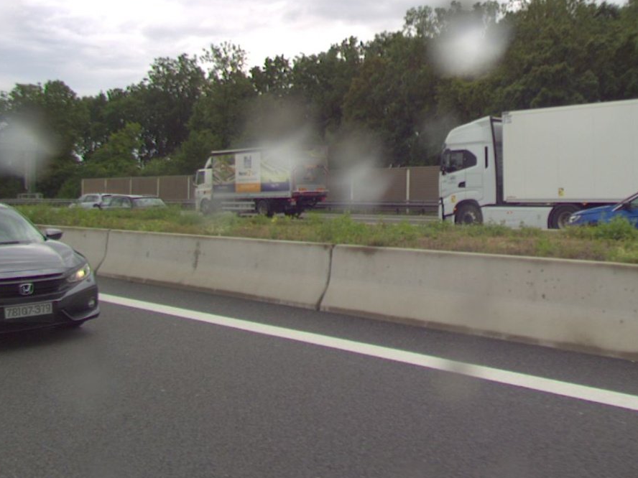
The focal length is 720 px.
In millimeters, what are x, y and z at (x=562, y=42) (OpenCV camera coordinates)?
(13246, -10381, 37209)

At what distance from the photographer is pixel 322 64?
72.6 m

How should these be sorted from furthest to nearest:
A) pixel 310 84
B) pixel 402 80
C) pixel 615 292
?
pixel 310 84
pixel 402 80
pixel 615 292

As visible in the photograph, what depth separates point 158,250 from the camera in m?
12.2

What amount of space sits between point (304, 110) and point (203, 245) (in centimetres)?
6212

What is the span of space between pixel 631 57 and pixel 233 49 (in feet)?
138

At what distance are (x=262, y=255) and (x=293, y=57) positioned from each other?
71.8m

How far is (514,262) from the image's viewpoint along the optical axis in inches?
276

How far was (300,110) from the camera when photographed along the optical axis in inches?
2881

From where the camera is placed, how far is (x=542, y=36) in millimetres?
44146

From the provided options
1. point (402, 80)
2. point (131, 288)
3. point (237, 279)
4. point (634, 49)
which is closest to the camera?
point (237, 279)

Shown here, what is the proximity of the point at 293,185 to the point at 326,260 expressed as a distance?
28.9 meters

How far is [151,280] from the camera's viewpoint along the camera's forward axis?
11963 millimetres

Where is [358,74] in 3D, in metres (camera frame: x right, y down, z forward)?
(3.62, -14.45, 63.74)

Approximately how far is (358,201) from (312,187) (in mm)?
10474

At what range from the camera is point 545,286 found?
6695mm

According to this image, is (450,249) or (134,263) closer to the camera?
(450,249)

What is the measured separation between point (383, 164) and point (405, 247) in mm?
39344

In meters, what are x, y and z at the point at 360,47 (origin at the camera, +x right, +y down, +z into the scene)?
(4.11, -18.26, 69.35)

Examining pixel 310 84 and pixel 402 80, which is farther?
pixel 310 84

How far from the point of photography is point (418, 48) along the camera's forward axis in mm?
43688

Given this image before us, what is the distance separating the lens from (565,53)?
37239 mm

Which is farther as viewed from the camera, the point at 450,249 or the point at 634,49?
the point at 634,49
